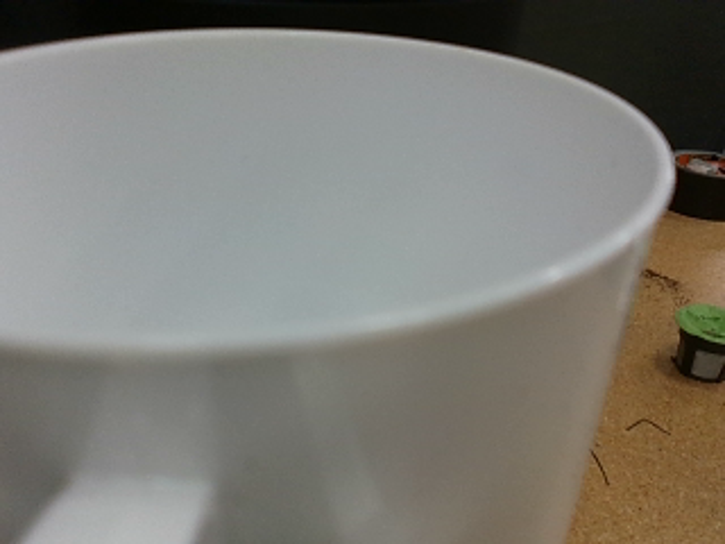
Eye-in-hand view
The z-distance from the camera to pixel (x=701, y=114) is 88.4 cm.
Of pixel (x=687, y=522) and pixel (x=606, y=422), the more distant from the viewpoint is pixel (x=606, y=422).
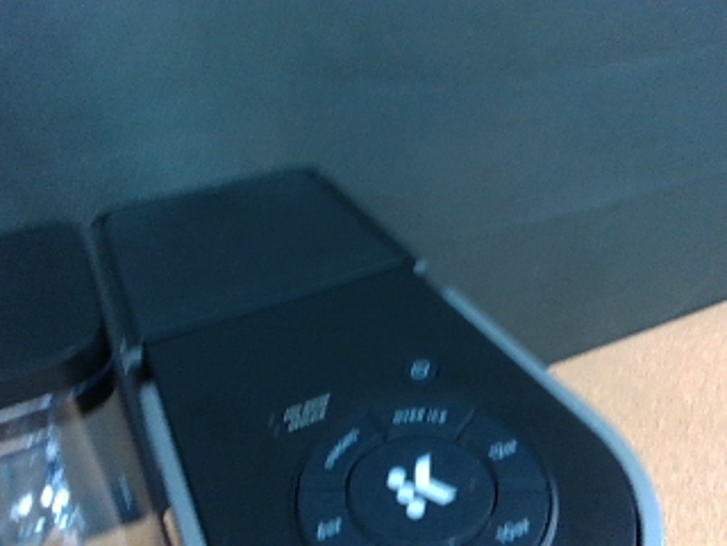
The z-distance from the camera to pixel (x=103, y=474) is 27.6 cm.
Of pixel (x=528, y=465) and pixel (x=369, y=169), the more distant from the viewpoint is pixel (x=369, y=169).
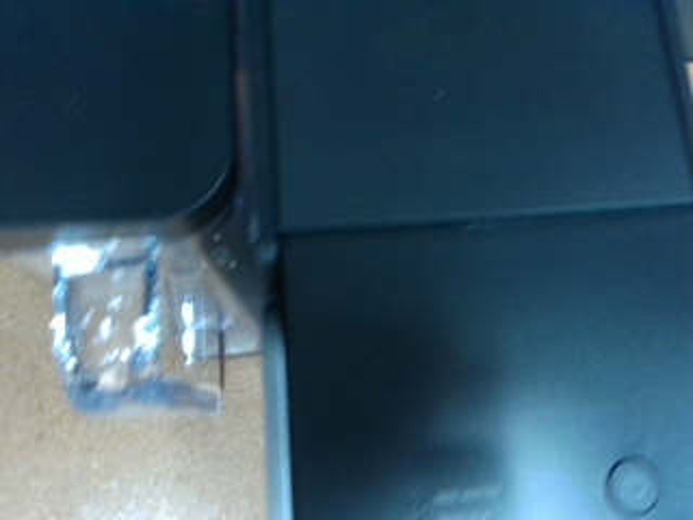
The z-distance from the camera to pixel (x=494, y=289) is 16.2 cm.
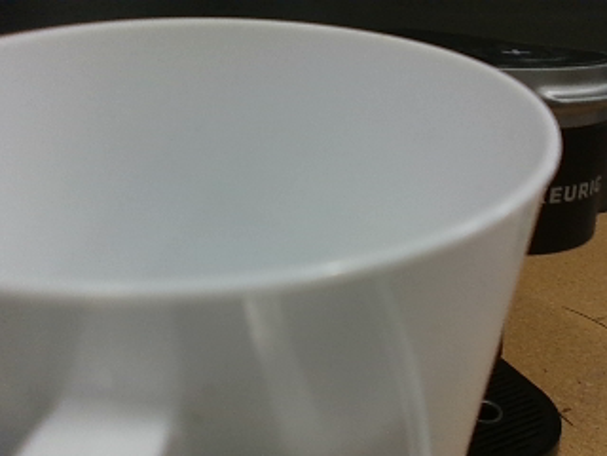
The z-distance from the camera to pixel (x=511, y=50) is 37.8 cm.
